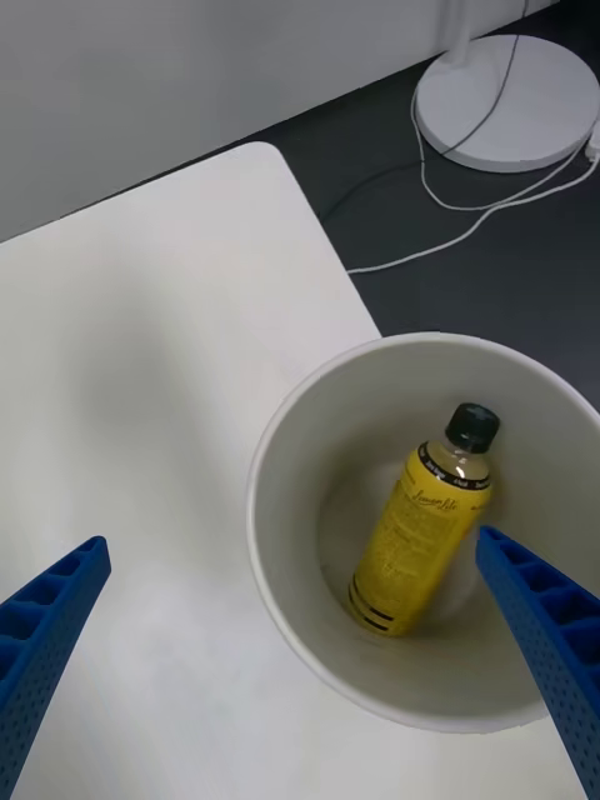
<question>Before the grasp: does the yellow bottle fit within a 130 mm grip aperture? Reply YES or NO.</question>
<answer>YES</answer>
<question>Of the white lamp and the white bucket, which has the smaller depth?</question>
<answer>white bucket</answer>
